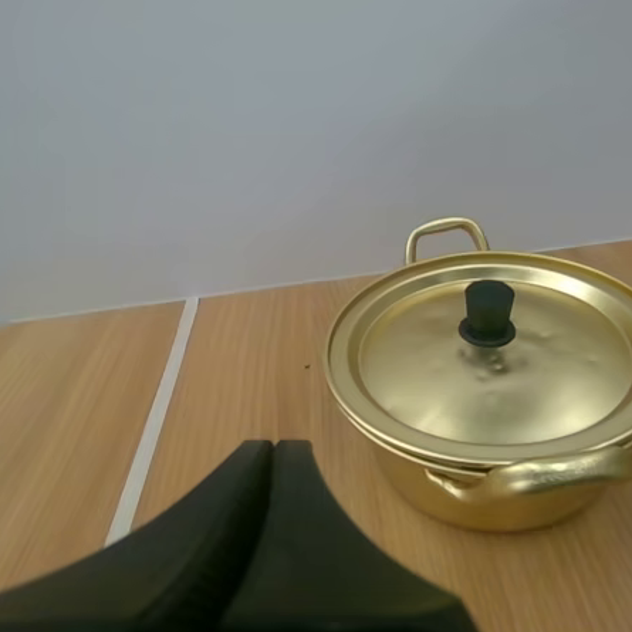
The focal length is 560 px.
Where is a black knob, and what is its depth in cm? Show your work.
Position in the image: (489, 308)
Edge pixels: (487, 280), (487, 347)
Size in pixels = 347 - 280 = 67 px
True size: about 3.2 cm
Distance from the camera = focal length * true size / size in pixels = 560 * 3.2 / 67 = 26.7 cm
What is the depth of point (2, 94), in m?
0.396
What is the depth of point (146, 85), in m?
0.396
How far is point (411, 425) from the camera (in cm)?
24.6
